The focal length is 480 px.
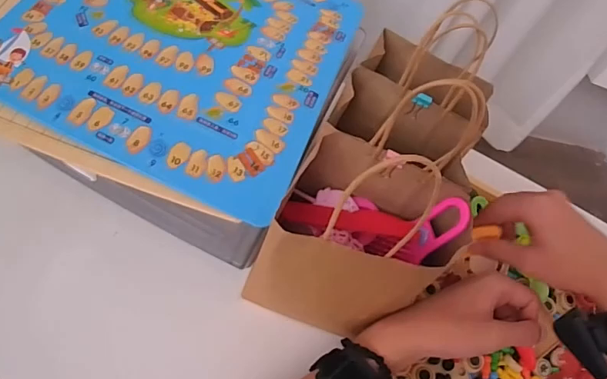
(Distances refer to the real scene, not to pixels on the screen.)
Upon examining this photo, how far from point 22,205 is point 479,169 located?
55.6 centimetres

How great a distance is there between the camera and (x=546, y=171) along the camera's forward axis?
4.893 ft

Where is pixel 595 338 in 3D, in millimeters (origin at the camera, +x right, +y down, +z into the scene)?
(243, 130, 333)

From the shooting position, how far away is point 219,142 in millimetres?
327

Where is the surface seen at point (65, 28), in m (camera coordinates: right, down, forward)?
(-0.198, -0.127, 0.336)

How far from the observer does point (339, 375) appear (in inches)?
12.23

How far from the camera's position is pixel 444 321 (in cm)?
32.9

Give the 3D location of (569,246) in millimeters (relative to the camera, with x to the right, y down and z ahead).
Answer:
(219, 49, 349)

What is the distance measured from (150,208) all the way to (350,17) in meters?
0.262

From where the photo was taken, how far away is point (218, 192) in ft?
1.012

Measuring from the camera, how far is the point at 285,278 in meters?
0.324

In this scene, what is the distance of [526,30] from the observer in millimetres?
838

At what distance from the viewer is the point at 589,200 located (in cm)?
147.8

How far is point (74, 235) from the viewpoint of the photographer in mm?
400
